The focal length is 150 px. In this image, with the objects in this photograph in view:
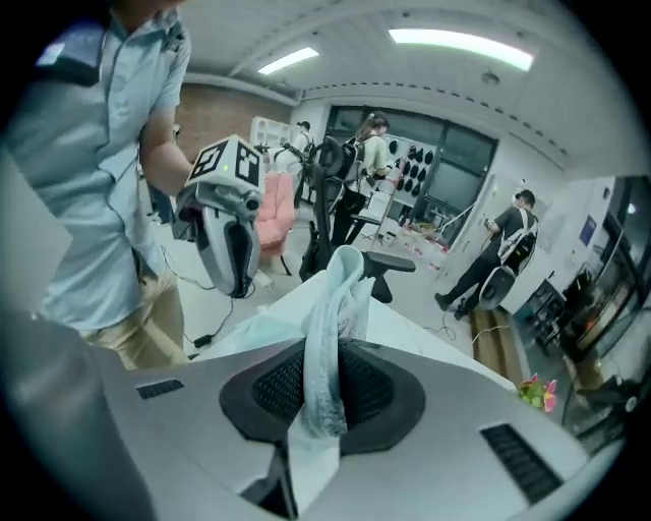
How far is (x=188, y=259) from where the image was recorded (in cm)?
128.3

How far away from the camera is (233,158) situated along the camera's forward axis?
5.53 inches

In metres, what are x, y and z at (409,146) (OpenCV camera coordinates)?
(1.543, -2.199, 2.248)

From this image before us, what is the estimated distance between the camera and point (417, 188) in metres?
2.471

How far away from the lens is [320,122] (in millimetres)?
2850

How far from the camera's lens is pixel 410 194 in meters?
2.586

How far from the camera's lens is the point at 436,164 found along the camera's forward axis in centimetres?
209.8

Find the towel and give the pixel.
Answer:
(342, 281)

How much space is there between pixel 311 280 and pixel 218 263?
0.253m

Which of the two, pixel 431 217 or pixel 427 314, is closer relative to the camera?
pixel 427 314

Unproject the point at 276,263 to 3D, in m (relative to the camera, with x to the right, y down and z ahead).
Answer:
(-0.518, -0.009, 1.540)

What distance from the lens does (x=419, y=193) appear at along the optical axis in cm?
245.8

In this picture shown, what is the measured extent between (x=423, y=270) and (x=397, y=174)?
1.634m

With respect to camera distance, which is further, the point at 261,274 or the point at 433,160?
the point at 433,160

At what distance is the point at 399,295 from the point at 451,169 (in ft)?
8.002

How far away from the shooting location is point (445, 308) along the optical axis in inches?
62.65

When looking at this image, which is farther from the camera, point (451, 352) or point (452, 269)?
point (452, 269)

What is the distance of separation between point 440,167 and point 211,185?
10.894 feet
